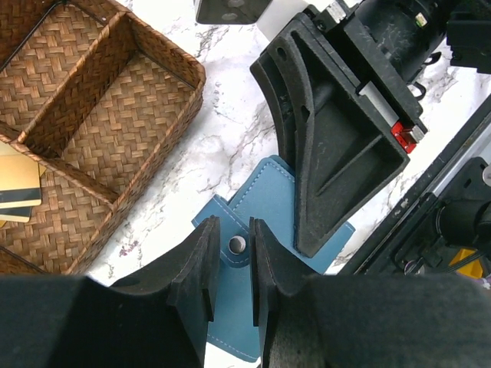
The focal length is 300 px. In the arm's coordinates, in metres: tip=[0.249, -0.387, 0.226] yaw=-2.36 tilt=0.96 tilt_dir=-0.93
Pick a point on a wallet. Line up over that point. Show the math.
Wallet: pixel (265, 198)
Where the gripper would land: (230, 224)
Offset right in the picture ≈ 0.020 m
Offset up in the picture ≈ 0.014 m
Picture right, in the arm's axes = (cos(yaw), sin(yaw)) = (cos(-2.36), sin(-2.36)) = (-0.710, -0.704)
Picture up, in the arm's axes = (-sin(yaw), cos(yaw)) = (0.704, -0.710)
Move = offset right × picture right + offset up × picture up = 0.020 × (-0.710, -0.704) + 0.014 × (0.704, -0.710) = (-0.004, -0.024) m
Target = tip + move = (0.249, -0.387) + (-0.004, -0.024) = (0.245, -0.411) m
Length of the move = √((-0.004)² + (-0.024)²) = 0.024 m
Lined up already (within 0.02 m)? 0.024 ≥ 0.02, so no
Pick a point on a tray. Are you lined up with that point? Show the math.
Tray: pixel (101, 95)
Where the gripper would land: (230, 224)
Offset right in the picture ≈ -0.116 m
Offset up in the picture ≈ 0.135 m
Picture right, in the arm's axes = (cos(yaw), sin(yaw)) = (cos(-2.36), sin(-2.36)) = (-0.710, -0.704)
Picture up, in the arm's axes = (-sin(yaw), cos(yaw)) = (0.704, -0.710)
Move = offset right × picture right + offset up × picture up = -0.116 × (-0.710, -0.704) + 0.135 × (0.704, -0.710) = (0.177, -0.014) m
Target = tip + move = (0.249, -0.387) + (0.177, -0.014) = (0.426, -0.401) m
Length of the move = √(0.177² + (-0.014)²) = 0.178 m
Lined up (within 0.02 m)? 0.178 ≥ 0.02, so no
